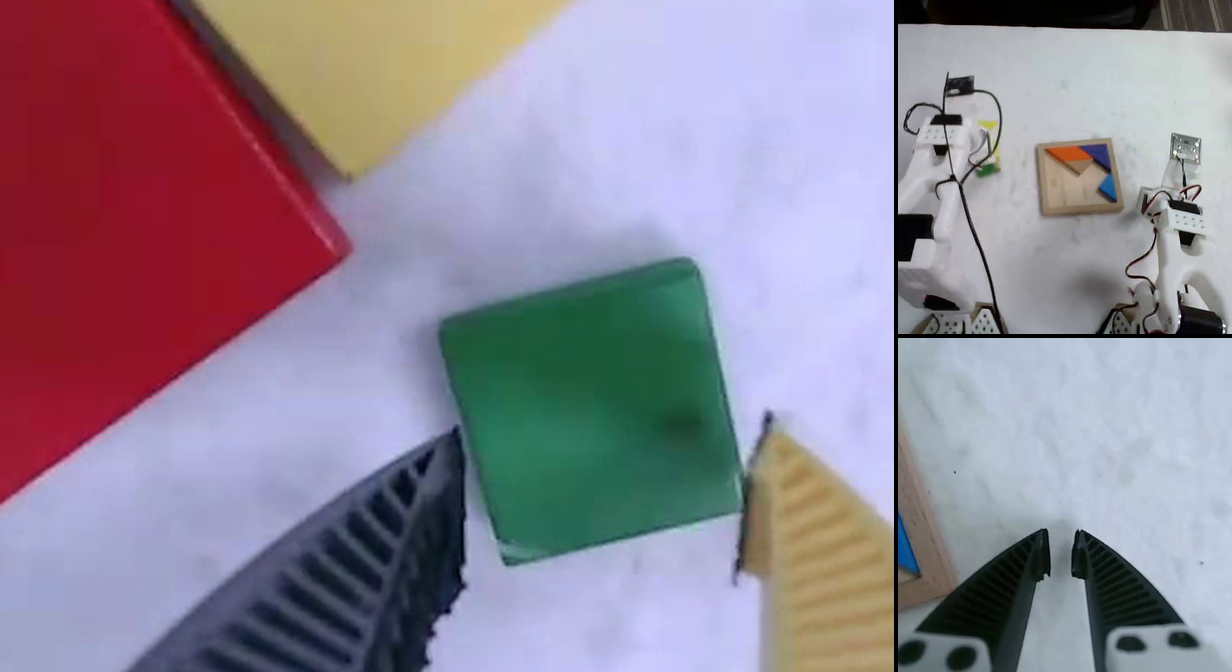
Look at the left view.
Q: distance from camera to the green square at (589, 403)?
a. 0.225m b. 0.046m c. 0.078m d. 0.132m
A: d
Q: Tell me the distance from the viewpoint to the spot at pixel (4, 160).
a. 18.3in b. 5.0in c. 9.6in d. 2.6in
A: b
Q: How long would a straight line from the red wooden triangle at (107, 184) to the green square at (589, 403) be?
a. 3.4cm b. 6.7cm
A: b
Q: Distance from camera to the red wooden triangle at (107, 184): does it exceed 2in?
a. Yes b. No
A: a
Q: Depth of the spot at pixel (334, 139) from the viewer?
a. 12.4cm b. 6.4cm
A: a
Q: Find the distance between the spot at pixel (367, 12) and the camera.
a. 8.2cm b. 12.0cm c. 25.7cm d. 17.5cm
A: b
